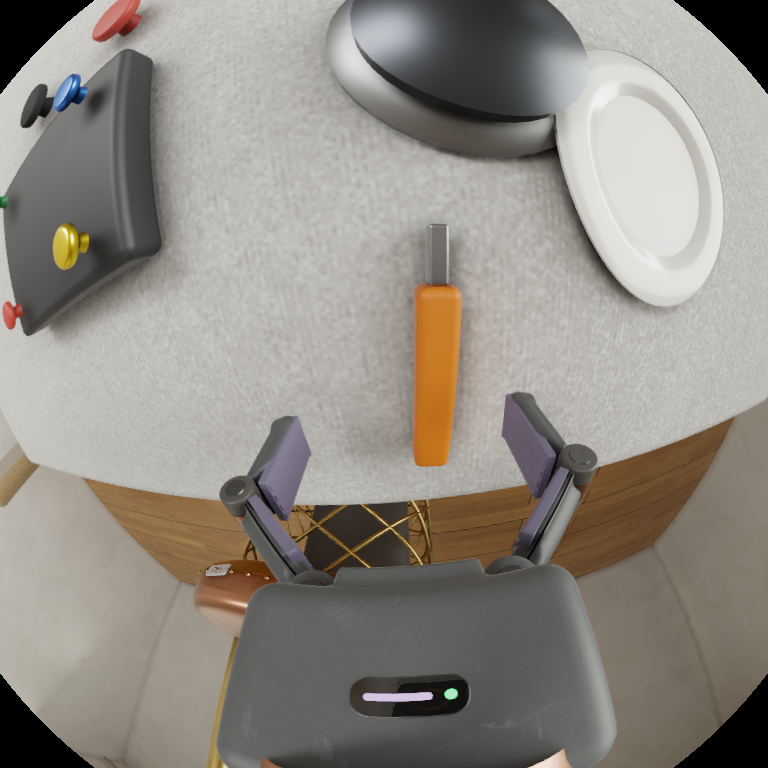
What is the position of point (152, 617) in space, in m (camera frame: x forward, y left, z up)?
(1.834, 2.769, -2.793)

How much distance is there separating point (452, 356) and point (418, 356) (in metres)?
0.017

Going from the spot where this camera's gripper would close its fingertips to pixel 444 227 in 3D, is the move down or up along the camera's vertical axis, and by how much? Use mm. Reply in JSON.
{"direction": "up", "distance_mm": 89}

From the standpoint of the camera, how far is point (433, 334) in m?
0.134

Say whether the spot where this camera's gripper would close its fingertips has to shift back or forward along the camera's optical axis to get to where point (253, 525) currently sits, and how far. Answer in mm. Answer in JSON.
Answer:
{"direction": "back", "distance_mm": 52}

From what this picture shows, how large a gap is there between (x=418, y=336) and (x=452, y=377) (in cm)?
2.8

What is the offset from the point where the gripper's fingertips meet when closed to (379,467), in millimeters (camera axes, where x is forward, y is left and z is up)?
(70, 13, -41)

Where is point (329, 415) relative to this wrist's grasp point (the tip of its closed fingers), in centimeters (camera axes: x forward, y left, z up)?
(4.9, 4.4, -0.1)

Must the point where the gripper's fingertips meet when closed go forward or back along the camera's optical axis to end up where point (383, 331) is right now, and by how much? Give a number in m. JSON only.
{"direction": "forward", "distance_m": 0.022}

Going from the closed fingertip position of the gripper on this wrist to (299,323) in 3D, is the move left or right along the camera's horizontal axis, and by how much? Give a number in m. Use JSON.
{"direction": "left", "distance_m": 0.056}

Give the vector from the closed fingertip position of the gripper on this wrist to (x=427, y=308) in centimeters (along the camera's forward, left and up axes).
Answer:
(-0.7, -1.1, 5.4)

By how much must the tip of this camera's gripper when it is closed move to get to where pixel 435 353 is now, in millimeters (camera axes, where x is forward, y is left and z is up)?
(4, -16, 34)

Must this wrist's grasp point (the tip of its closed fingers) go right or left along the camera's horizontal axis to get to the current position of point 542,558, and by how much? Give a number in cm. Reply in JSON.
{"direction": "right", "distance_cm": 3.5}

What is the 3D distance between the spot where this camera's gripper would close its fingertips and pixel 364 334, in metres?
0.056

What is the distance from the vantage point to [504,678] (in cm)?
2.6

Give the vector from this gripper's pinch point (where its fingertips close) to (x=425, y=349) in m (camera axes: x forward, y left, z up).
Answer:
(0.003, -0.011, 0.036)

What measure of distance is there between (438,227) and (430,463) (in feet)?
0.434

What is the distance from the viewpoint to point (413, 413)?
175 millimetres

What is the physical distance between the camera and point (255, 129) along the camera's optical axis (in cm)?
10.0

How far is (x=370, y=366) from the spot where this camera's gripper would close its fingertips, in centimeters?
4.7
